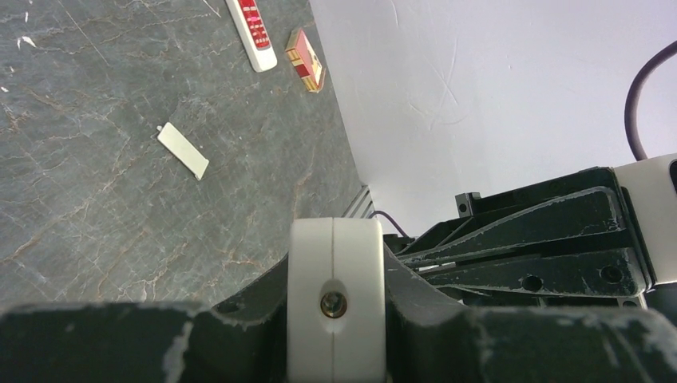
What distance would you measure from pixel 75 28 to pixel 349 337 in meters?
0.33

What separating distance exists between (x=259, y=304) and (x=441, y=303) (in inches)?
1.66

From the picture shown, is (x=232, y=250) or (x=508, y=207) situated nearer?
(x=508, y=207)

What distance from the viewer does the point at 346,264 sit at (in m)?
0.07

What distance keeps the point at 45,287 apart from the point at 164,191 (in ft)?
0.39

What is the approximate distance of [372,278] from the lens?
2.64 inches

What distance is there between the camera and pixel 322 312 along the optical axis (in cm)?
6.5

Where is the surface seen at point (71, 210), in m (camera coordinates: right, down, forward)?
(-0.197, 0.013, 0.246)

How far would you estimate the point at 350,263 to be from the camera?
0.222ft

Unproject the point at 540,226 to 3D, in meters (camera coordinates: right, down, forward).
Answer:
(0.098, 0.017, 0.170)

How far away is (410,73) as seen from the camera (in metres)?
0.76

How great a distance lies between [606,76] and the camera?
25.84 inches

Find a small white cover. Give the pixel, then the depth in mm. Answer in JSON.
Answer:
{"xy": [183, 150], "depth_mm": 346}

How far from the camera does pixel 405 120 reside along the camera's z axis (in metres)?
0.80

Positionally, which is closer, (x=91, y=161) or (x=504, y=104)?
(x=91, y=161)

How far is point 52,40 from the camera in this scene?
251mm

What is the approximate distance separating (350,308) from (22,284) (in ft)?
0.83

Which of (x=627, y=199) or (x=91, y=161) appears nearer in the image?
(x=627, y=199)
